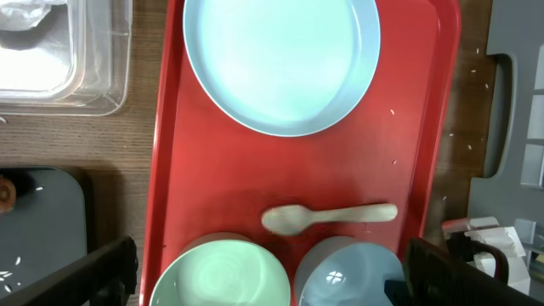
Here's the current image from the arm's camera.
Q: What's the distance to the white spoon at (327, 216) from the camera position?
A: 0.29 metres
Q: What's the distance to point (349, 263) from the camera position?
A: 0.30 metres
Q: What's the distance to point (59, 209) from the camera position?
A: 0.23 metres
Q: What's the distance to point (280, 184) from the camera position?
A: 0.28 metres
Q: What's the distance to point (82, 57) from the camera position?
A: 0.14 metres
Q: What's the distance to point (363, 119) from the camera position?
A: 0.30 metres
